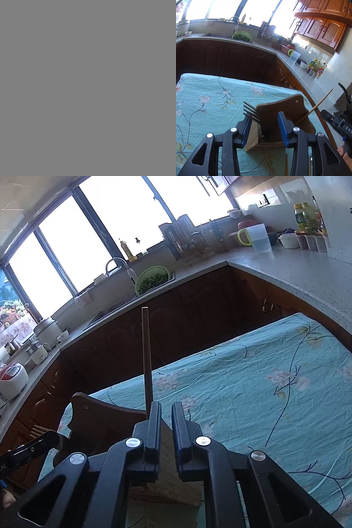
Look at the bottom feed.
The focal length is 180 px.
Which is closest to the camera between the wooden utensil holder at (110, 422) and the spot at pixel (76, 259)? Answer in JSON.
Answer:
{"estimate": "wooden utensil holder at (110, 422)"}
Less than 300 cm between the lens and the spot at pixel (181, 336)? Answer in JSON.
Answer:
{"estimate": true}
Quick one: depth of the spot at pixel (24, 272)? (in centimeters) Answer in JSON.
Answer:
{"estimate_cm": 141.6}
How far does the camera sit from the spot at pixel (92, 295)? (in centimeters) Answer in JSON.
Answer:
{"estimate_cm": 150.6}
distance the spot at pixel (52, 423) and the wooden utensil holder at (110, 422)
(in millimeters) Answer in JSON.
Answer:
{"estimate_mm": 1139}
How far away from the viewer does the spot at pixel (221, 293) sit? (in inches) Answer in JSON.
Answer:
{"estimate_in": 40.8}
